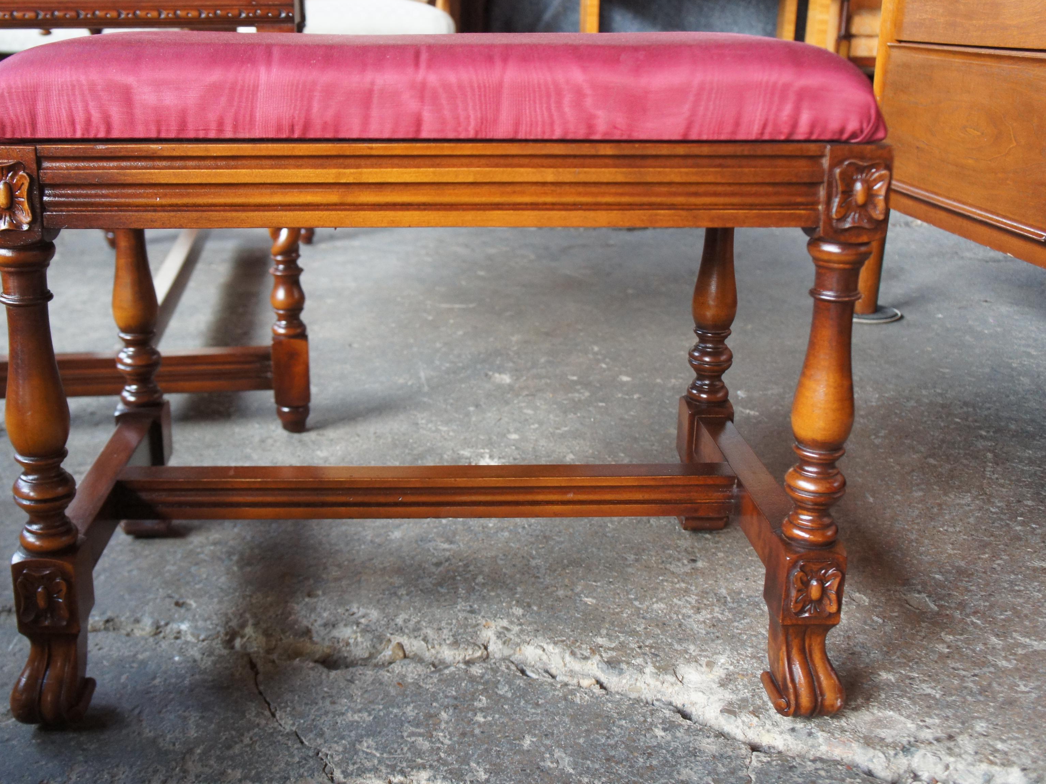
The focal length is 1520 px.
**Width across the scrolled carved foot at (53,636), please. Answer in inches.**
Around 2.0 inches, I'd say.

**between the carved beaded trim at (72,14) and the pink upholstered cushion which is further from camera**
My answer is the carved beaded trim.

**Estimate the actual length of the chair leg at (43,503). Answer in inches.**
13.4 inches, roughly.

